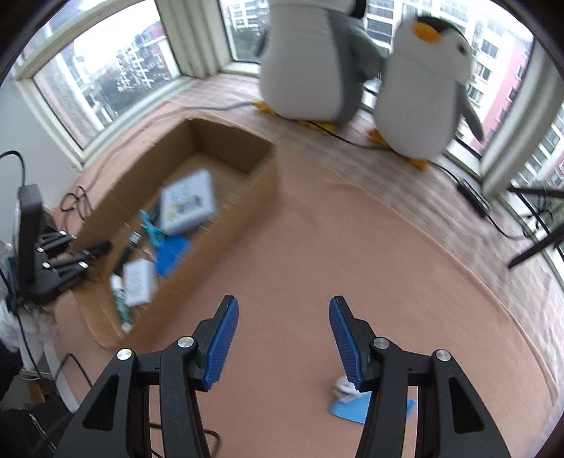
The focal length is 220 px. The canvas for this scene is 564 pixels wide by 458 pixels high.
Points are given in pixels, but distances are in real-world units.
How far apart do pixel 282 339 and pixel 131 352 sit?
146 millimetres

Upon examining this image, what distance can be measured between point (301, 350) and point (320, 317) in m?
0.04

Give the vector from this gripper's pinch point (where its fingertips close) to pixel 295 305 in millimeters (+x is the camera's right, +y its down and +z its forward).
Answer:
(10, 22, 70)

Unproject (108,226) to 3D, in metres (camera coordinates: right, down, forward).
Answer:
(-0.241, -0.024, 0.227)

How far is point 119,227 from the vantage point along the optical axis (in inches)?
9.63

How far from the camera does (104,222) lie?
0.22 m

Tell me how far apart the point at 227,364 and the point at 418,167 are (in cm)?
34.7

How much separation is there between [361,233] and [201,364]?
7.93 inches

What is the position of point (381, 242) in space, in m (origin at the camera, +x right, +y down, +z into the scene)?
(0.106, -0.002, 0.217)

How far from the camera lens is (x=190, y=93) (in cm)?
42.1

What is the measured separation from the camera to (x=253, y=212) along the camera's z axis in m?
0.23

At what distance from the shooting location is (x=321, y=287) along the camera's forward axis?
0.670ft

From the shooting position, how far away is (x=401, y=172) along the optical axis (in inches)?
10.08

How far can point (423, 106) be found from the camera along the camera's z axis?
6.83 inches

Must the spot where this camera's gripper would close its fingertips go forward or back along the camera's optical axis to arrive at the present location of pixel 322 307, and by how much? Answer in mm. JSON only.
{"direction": "forward", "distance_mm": 67}

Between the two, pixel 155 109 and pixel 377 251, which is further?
pixel 155 109

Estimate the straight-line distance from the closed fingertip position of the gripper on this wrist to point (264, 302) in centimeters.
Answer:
7.8

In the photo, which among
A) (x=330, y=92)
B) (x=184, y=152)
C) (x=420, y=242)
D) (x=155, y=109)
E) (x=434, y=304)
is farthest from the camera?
(x=155, y=109)

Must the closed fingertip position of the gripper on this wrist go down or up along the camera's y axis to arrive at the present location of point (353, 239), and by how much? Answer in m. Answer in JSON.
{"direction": "up", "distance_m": 0.041}

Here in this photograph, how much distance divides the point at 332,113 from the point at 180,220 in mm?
248

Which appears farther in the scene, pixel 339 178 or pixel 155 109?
pixel 155 109

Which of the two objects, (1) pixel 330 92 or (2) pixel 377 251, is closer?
(2) pixel 377 251

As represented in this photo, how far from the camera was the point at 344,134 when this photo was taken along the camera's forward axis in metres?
0.29

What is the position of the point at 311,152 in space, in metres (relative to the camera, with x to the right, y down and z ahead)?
(0.039, -0.127, 0.280)

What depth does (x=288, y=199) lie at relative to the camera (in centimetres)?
24.7

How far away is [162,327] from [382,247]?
24.5cm

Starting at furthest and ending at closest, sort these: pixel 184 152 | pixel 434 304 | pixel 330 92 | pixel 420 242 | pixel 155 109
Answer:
pixel 155 109
pixel 184 152
pixel 330 92
pixel 420 242
pixel 434 304
